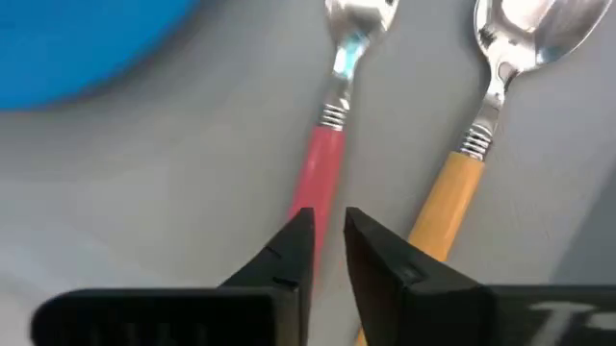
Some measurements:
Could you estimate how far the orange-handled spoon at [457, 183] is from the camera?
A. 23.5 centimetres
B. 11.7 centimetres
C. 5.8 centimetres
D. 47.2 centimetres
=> B.
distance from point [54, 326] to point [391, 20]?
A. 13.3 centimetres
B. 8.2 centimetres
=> A.
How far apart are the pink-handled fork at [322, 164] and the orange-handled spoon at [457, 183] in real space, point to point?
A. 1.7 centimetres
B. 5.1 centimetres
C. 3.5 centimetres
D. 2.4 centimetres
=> B.
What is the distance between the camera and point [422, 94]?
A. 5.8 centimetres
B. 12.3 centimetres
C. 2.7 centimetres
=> B.
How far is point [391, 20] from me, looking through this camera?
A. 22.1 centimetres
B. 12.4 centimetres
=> B.
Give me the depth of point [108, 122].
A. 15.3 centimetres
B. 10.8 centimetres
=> A.
